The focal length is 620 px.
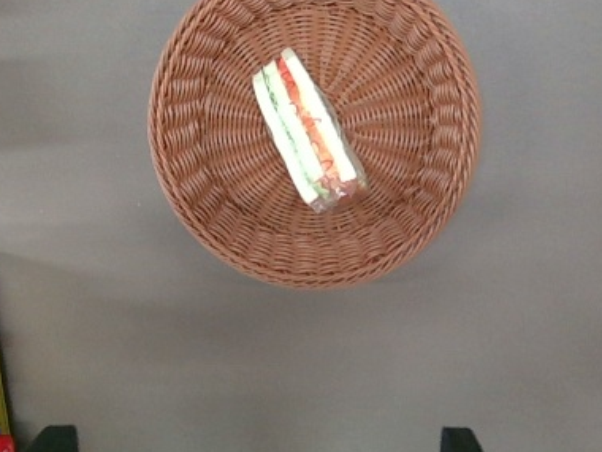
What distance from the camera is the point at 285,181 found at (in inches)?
23.64

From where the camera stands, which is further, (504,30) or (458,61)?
(504,30)

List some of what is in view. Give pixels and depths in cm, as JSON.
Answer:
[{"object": "basket", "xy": [195, 192], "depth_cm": 58.8}, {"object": "sandwich", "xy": [308, 132], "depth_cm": 49.8}]

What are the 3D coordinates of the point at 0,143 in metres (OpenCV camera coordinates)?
(-0.302, -0.083, 0.623)

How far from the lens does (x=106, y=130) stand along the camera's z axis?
61.3 cm

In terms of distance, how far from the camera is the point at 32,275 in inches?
25.90

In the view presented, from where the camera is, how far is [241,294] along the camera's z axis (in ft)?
2.12

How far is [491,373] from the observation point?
0.65 metres

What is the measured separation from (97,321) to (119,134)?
0.674ft

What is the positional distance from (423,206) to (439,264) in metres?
0.08

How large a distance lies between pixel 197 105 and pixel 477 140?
260mm

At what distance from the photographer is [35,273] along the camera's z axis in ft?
2.16

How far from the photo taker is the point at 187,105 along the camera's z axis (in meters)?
0.58

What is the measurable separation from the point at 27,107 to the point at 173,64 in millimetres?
175

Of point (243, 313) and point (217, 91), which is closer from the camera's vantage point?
point (217, 91)

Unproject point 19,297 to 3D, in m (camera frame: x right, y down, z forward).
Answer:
(-0.304, 0.077, 0.665)

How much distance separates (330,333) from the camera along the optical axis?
2.140ft

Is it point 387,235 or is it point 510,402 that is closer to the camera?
point 387,235
